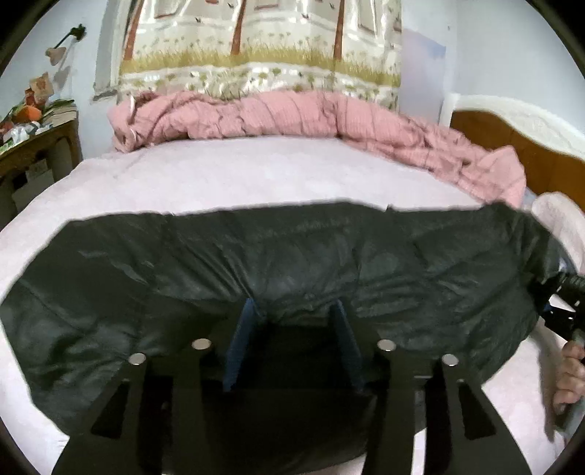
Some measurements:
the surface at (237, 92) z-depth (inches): 34
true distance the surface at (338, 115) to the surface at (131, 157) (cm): 78
